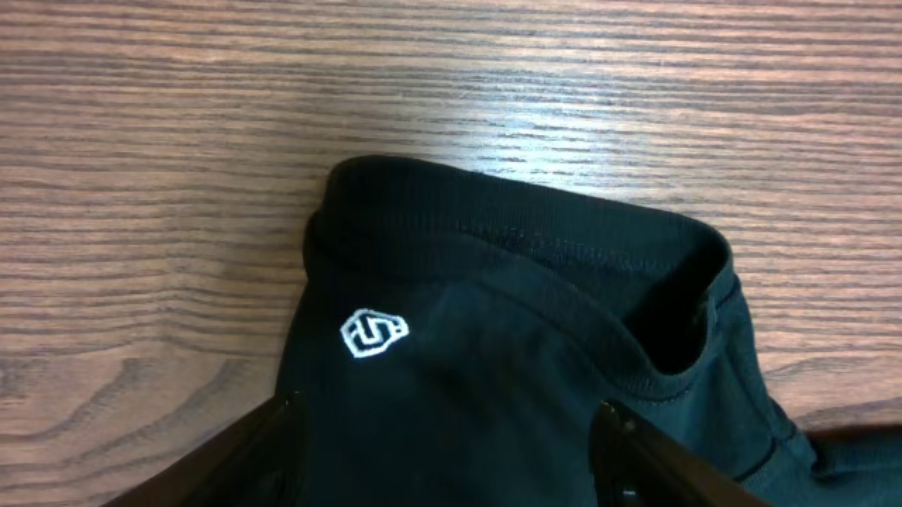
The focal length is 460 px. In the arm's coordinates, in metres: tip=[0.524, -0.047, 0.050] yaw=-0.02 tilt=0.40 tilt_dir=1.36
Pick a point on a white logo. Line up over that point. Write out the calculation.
White logo: pixel (374, 330)
Going straight down, the gripper lands at: (437, 352)
Error right in the image ≈ -0.020 m
Error up in the image ≈ 0.008 m
Image right, in the arm's axes = (cos(yaw), sin(yaw)) = (cos(-0.02), sin(-0.02)) = (1.000, -0.020)
Image up, in the arm's axes = (-sin(yaw), cos(yaw)) = (0.020, 1.000)
Move = error right × image right + error up × image up = -0.020 × (1.000, -0.020) + 0.008 × (0.020, 1.000) = (-0.020, 0.008) m
Goal = tip + move = (0.524, -0.047) + (-0.020, 0.008) = (0.504, -0.039) m
Length of the move = √((-0.020)² + 0.008²) = 0.022 m
Already lined up (within 0.02 m)? 0.022 ≥ 0.02, so no
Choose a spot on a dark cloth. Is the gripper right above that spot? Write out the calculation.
Dark cloth: pixel (561, 293)
Going straight down, the gripper lands at: (437, 352)
Error right in the image ≈ 0.039 m
Error up in the image ≈ 0.019 m
Image right, in the arm's axes = (cos(yaw), sin(yaw)) = (cos(-0.02), sin(-0.02)) = (1.000, -0.020)
Image up, in the arm's axes = (-sin(yaw), cos(yaw)) = (0.020, 1.000)
Move = error right × image right + error up × image up = 0.039 × (1.000, -0.020) + 0.019 × (0.020, 1.000) = (0.039, 0.018) m
Goal = tip + move = (0.524, -0.047) + (0.039, 0.018) = (0.563, -0.029) m
Length of the move = √(0.039² + 0.018²) = 0.043 m
Lined up (within 0.02 m)? 0.043 ≥ 0.02, so no
